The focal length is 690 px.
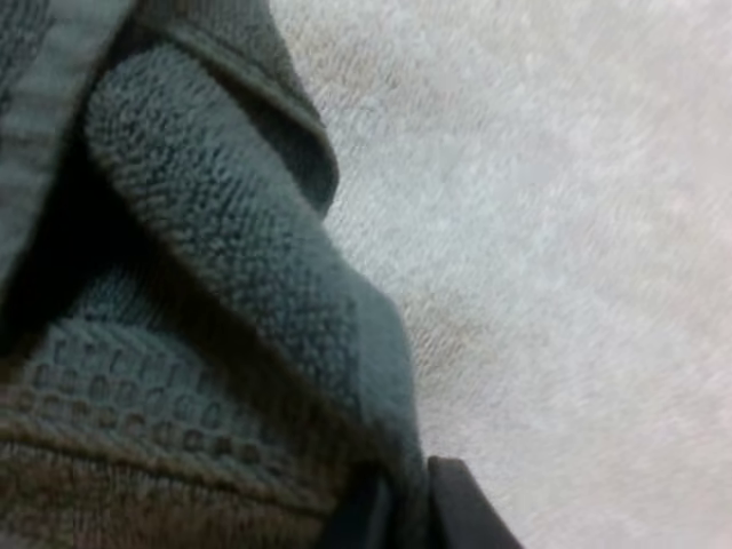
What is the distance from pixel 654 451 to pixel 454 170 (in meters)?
0.14

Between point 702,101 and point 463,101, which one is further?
point 702,101

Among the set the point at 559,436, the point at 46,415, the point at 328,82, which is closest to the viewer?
the point at 46,415

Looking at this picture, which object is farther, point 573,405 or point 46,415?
point 573,405

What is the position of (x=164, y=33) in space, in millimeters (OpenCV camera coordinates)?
(-42, -50, 139)

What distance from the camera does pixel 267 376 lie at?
129mm

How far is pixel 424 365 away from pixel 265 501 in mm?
115

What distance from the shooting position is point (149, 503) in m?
0.13

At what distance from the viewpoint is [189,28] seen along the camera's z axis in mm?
143

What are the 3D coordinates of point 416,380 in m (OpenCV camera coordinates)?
(0.014, 0.032, 0.232)

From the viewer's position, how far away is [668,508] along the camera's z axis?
28.6 cm

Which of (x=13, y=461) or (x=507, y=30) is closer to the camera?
(x=13, y=461)

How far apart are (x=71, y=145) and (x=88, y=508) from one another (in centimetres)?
6.9

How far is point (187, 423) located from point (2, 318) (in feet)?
0.15

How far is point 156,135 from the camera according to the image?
127 mm

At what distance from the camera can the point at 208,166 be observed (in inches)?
4.91

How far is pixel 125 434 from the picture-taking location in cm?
13.0

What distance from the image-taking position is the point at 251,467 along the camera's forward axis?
126 millimetres

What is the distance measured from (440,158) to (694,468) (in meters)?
0.17

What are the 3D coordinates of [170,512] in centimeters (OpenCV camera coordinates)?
(-3.7, 4.2, 12.9)

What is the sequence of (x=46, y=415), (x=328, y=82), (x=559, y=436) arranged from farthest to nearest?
(x=559, y=436)
(x=328, y=82)
(x=46, y=415)

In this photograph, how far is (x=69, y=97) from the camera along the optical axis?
13.1 cm
